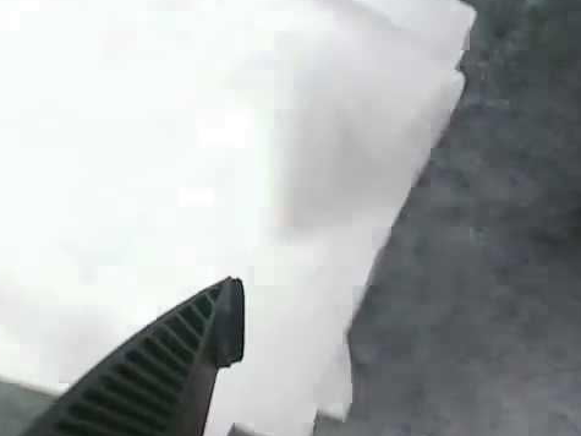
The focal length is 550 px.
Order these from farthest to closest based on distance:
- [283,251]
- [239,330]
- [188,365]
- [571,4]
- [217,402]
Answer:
[217,402] > [283,251] > [571,4] > [239,330] > [188,365]

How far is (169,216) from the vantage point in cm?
17.3

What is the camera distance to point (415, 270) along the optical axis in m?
0.180

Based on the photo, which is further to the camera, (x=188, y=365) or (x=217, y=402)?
(x=217, y=402)

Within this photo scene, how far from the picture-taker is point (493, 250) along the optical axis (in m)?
0.176

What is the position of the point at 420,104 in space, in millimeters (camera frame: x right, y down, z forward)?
(37, -32, 157)

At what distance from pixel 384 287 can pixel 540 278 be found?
0.164ft

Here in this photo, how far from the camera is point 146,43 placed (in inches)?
5.94

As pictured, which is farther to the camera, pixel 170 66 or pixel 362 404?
pixel 362 404

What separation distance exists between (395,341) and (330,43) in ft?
0.337

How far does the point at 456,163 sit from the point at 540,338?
0.239ft

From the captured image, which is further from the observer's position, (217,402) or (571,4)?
(217,402)

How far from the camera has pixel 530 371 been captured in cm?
19.8

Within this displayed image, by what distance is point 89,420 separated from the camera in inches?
3.44

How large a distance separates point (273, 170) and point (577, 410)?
145 millimetres

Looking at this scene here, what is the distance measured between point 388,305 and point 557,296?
55mm

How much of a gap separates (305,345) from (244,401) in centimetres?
3.4

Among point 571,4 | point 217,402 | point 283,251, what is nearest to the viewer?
point 571,4

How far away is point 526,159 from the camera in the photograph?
0.536ft

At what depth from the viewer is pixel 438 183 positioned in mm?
167

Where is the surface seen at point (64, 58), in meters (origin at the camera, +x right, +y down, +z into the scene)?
(-0.063, -0.044, 0.153)

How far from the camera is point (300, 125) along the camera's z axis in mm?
160

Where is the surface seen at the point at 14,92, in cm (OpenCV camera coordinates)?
(-7.9, -3.6, 15.7)
